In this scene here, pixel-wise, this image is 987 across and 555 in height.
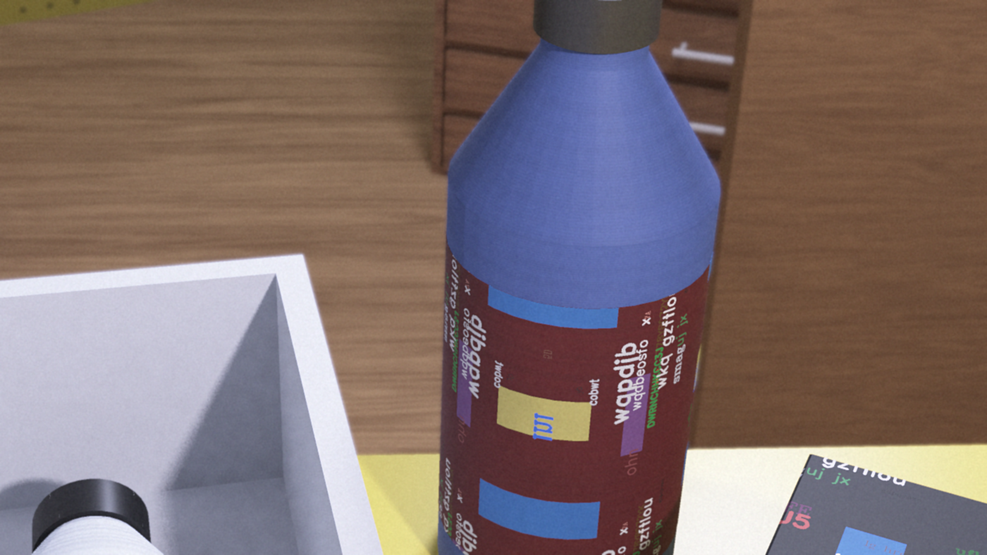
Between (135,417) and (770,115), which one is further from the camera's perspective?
(770,115)

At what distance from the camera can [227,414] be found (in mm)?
469

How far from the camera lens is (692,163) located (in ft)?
1.279

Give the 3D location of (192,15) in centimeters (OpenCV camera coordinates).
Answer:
(-54.4, -47.4, 293.2)

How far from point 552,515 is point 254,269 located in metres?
0.108

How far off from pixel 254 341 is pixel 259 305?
0.012m

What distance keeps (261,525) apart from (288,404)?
0.043 m

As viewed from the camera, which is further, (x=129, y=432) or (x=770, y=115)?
(x=770, y=115)

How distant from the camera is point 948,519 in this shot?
1.252 ft

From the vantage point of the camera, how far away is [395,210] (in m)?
2.357

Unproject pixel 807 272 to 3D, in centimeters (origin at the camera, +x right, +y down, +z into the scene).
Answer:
(33.3, -0.5, 171.9)

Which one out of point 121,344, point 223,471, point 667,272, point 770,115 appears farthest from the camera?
point 770,115

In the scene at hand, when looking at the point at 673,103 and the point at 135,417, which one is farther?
the point at 135,417

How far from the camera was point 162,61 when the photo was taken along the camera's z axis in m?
2.760

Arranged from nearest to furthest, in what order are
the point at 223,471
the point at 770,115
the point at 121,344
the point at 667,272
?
the point at 667,272 → the point at 121,344 → the point at 223,471 → the point at 770,115

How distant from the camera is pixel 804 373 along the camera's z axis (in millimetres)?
1789

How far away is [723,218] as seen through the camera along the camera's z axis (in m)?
1.680

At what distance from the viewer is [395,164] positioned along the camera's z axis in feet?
8.127

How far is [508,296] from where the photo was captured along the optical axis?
1.278 feet

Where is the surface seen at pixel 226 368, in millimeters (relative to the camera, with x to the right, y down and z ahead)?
(-76, 26, 460)

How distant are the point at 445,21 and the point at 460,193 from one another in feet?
6.449

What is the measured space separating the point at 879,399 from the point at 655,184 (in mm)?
1498

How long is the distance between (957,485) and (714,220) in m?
0.156
